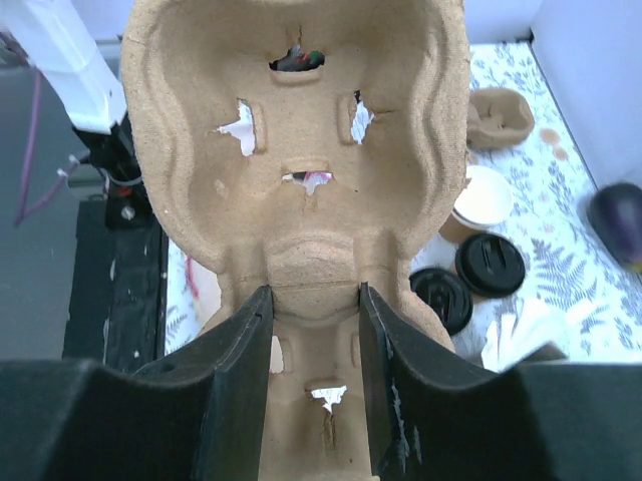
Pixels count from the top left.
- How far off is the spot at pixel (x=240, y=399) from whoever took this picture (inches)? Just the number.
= 3.2
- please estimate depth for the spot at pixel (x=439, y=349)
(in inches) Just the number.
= 3.4
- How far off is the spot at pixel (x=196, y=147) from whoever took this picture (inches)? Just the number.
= 5.0
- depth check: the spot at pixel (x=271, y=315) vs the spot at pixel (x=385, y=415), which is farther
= spot at pixel (x=271, y=315)
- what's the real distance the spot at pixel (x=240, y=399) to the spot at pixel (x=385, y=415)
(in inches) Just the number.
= 1.2
